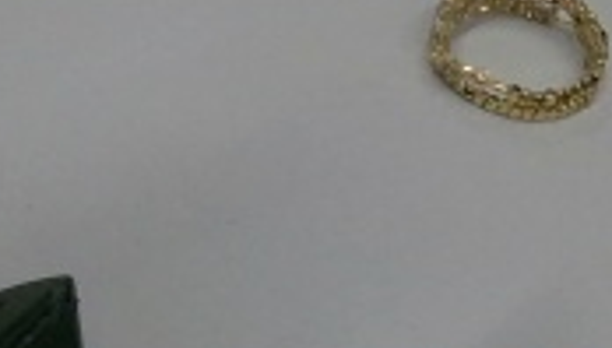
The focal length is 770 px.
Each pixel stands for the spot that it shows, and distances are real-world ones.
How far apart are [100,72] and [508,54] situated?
0.332 feet

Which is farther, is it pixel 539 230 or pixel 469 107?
pixel 469 107

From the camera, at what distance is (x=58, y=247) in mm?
151

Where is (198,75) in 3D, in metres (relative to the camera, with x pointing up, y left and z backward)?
(0.023, 0.025, -0.187)

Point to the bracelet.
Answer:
[518, 47]

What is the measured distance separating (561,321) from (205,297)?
0.225 ft

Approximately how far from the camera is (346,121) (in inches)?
7.05

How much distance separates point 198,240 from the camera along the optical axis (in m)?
0.154

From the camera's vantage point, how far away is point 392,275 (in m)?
0.150

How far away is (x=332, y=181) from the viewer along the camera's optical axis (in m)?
0.166

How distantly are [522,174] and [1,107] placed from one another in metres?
0.117

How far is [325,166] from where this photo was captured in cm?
16.9

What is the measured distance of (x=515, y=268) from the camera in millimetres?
152

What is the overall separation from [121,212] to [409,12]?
3.82 inches

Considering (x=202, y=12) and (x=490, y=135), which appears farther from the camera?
(x=202, y=12)

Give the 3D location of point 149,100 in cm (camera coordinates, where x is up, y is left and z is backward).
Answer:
(1.6, 3.5, -18.1)

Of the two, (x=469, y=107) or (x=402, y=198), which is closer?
(x=402, y=198)

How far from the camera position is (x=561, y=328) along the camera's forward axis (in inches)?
5.60
